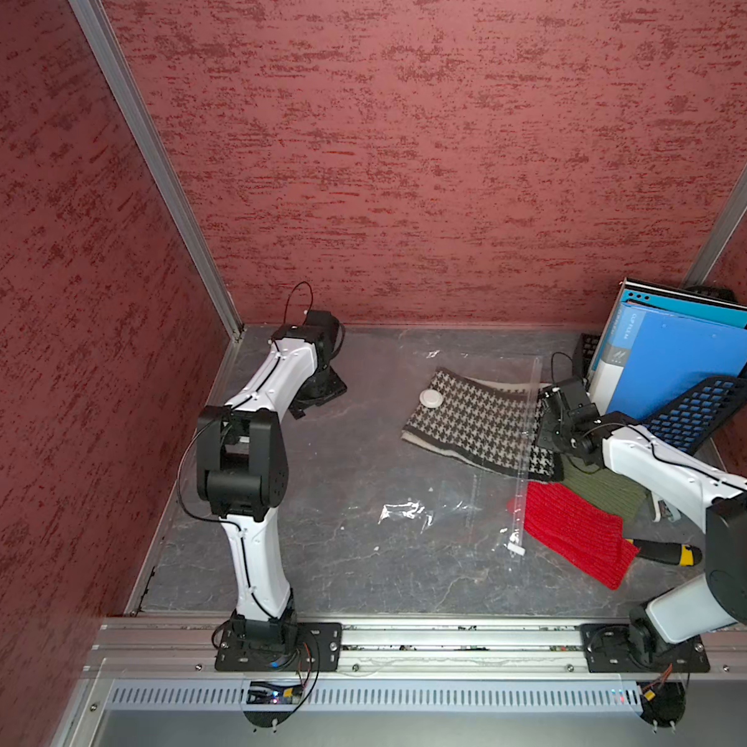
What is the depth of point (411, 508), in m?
0.89
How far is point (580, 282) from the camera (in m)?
1.14
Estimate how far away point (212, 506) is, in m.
0.56
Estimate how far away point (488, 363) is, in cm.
112.9
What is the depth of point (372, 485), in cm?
94.3
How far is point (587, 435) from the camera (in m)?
0.66
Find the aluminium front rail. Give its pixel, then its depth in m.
(374, 650), 0.763 m
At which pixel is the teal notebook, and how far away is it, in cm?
(656, 294), 87.9 cm
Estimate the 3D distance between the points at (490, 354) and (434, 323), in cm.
19.9
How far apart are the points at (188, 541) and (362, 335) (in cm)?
61.5
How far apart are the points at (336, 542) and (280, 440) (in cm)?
39.5
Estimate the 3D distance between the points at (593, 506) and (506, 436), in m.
0.22
